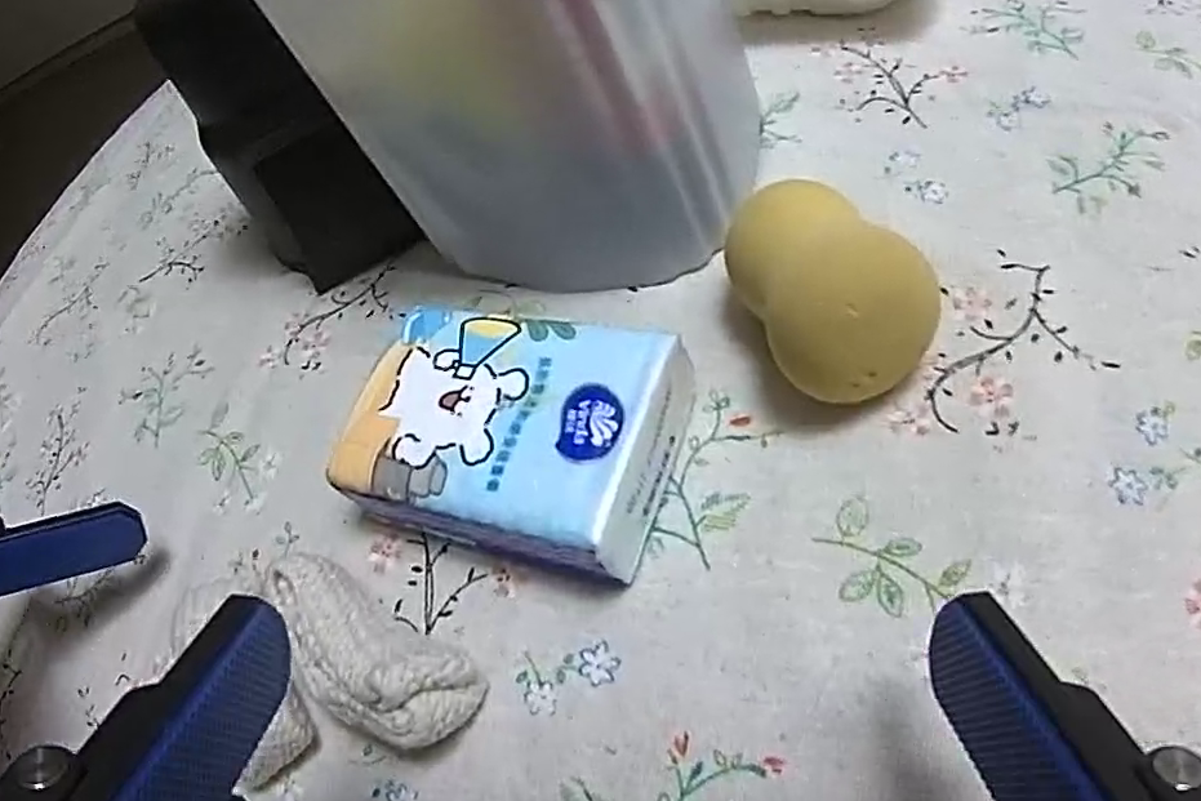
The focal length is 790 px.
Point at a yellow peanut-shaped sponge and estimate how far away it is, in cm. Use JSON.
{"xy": [837, 296], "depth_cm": 15.3}
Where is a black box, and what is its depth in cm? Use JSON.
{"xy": [257, 89], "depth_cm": 21.4}
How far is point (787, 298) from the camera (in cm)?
16.1
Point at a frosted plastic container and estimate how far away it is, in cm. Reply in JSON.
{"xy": [528, 50], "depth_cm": 16.2}
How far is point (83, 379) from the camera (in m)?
0.288
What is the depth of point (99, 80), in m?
2.229
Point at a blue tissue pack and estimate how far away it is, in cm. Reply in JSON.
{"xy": [515, 444], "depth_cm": 16.5}
